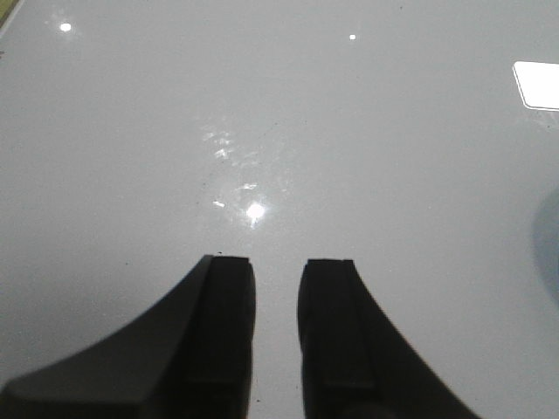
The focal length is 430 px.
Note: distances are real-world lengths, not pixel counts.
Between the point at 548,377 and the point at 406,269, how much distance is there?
0.119m

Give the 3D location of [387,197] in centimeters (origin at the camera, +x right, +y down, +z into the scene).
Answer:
(9.6, 0.7, 38.5)

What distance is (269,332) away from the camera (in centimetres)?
31.5

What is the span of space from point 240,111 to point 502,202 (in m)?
0.262

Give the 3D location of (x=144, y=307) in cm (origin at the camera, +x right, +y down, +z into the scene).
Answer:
(-10.2, 8.8, 32.2)

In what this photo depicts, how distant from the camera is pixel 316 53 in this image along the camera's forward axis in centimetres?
49.3

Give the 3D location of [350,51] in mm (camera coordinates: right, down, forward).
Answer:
(81, -159, 496)

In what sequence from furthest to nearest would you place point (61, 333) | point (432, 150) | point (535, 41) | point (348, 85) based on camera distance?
1. point (535, 41)
2. point (348, 85)
3. point (432, 150)
4. point (61, 333)

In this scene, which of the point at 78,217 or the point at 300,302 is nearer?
the point at 300,302

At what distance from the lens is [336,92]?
45.8 centimetres

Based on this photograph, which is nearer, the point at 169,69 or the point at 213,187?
the point at 213,187

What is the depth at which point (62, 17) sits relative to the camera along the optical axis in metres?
0.516

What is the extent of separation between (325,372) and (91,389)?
37 mm

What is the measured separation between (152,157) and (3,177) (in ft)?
0.424

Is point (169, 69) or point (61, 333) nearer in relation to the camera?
point (61, 333)

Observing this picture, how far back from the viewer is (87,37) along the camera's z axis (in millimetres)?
497

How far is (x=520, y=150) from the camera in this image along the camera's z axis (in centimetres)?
41.9

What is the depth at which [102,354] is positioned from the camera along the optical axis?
7.1 cm

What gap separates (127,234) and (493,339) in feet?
0.969

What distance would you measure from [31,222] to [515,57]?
1.739 ft

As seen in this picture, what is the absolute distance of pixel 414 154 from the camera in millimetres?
414

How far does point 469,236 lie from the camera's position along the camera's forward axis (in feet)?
1.195

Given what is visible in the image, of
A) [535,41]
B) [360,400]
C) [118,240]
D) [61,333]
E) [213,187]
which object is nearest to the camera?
[360,400]
